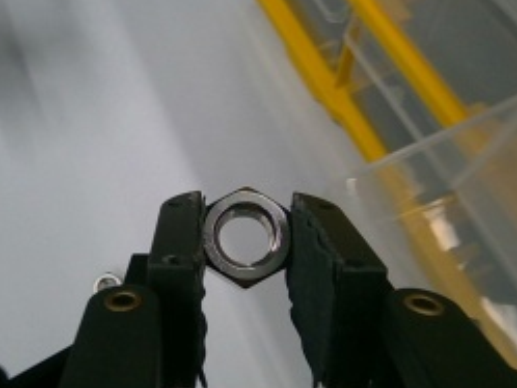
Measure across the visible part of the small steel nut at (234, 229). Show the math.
True span: about 2.2 cm
Endpoints: (208, 212), (283, 261)
Span in pixels = sqrt((283 - 208)^2 + (261 - 212)^2) = 90 px
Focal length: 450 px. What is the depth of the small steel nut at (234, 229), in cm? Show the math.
Depth = focal length * true span / span in pixels = 450 * 2.2 / 90 = 11.0 cm
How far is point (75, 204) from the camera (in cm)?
36.7
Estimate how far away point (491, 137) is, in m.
0.16
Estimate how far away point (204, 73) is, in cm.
39.9
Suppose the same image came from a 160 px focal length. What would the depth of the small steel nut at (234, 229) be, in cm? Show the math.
Depth = focal length * true span / span in pixels = 160 * 2.2 / 90 = 3.9 cm
